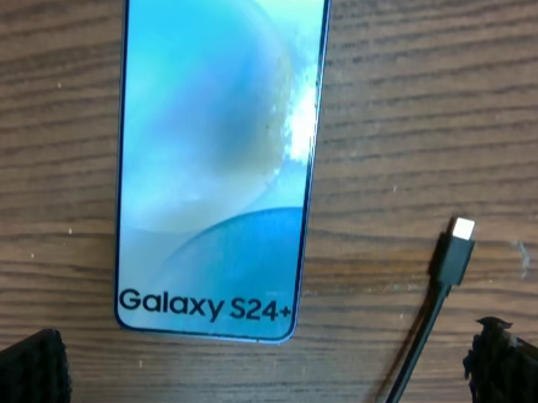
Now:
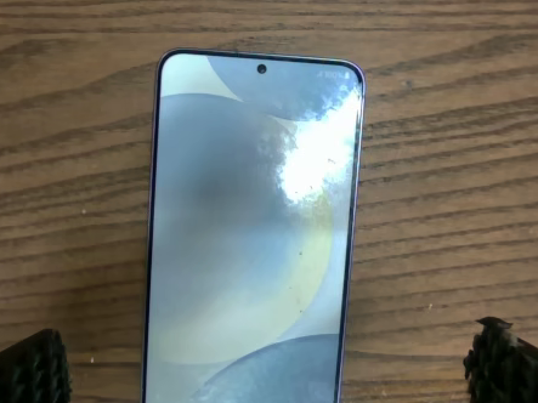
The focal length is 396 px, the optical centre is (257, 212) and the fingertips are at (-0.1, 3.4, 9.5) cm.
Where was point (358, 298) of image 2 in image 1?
[324, 177]
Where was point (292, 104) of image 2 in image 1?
out of view
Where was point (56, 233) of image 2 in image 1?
[33, 107]
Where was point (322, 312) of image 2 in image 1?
[287, 185]
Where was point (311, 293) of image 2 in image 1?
[276, 165]
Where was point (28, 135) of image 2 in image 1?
[4, 5]
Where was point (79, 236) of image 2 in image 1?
[55, 109]
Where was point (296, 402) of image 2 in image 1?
[261, 273]
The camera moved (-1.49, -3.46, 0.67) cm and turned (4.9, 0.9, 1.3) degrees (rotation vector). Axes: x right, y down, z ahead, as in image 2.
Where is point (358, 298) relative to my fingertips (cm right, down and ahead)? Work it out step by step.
In image 1: (324, 177)
Lens distortion: small
Without the rotation = (324, 177) rotated by (-4.9, -0.9, -1.3) degrees = (317, 210)
Shift in y = 210 - 298 = -88 px
Pixels from centre = 210 - 212 = -2 px
Depth = (focal length * move down - pixels from centre * move ahead) / shift = (396 * (-3.46) - (-2) * 0.67) / (-88) = (-1370.16 - (-1.34)) / (-88) = -1368.82 / (-88) = 15.6 cm
Right of the camera = (x - centre x) * depth / focal length = (358 - 257) * 15.6 / 396 = 4.0 cm
Down from the camera = (y - centre y) * depth / focal length = (298 - 212) * 15.6 / 396 = 3.4 cm
Offset = (right, down, depth) - fingertips = (4.0, 3.4, 15.6) - (-0.1, 3.4, 9.5) = (4.1, 0.0, 6.1) cm
Between the fingers? no
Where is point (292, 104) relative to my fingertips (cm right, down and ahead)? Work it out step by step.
In image 1: out of view, so can't triangulate
Estimated depth ≈ 14.0 cm
Right of the camera = (x - centre x) * depth / focal length = (292 - 257) * 14.0 / 396 = 1.2 cm
Down from the camera = (y - centre y) * depth / focal length = (104 - 212) * 14.0 / 396 = -3.8 cm
Offset = (right, down, depth) - fingertips = (1.2, -3.8, 14.0) - (-0.1, 3.4, 9.5) = (1.3, -7.2, 4.5) cm
Between the fingers? no
